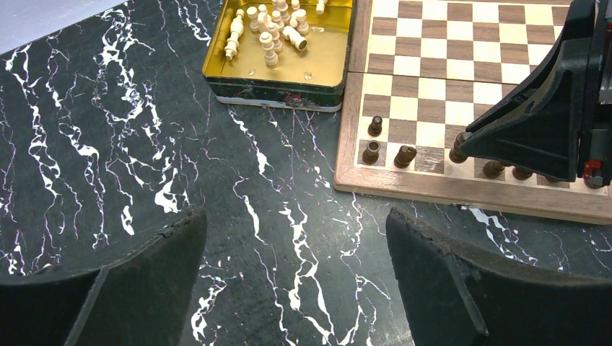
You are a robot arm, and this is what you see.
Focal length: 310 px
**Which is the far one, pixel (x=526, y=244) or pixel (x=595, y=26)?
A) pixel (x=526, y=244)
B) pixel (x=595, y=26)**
A

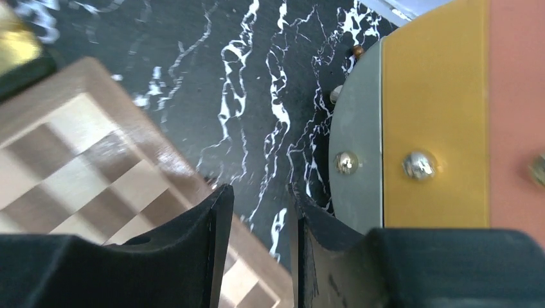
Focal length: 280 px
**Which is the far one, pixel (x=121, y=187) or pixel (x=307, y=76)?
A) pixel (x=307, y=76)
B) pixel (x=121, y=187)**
A

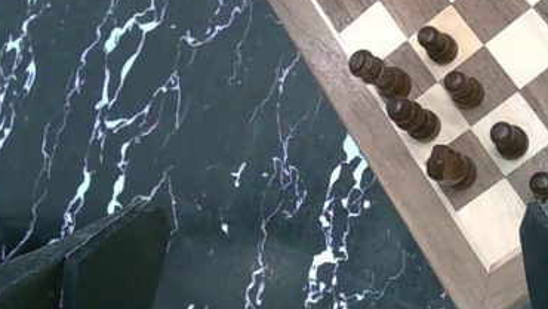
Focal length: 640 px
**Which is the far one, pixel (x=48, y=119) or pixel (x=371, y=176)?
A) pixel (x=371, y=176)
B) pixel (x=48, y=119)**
B

